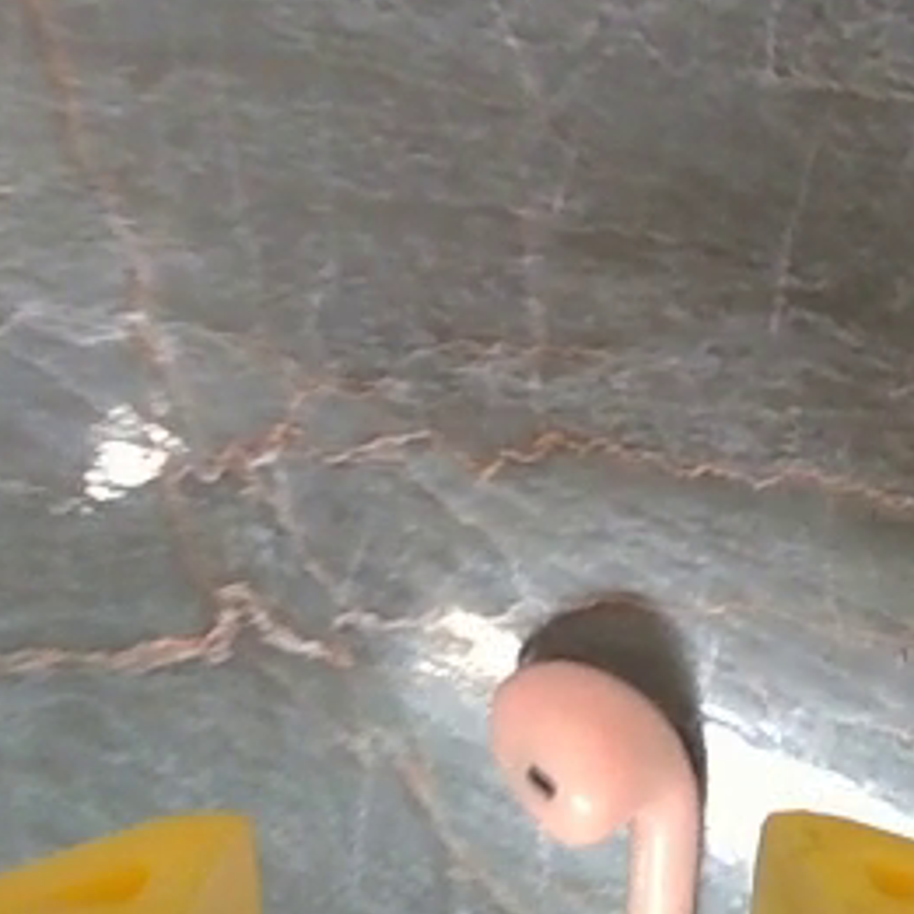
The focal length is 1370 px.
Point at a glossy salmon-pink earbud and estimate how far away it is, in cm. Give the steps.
Position in the image: (593, 754)
Opposite edges: (567, 845), (689, 762)
Apparent span = √((689 - 567)² + (845 - 762)²) = 148 px
True span ≈ 1.3 cm
Distance = focal length × true span / apparent span = 1370 × 1.3 / 148 = 12.0 cm
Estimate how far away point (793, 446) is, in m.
0.115
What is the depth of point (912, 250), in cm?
10.8
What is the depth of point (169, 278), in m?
0.127
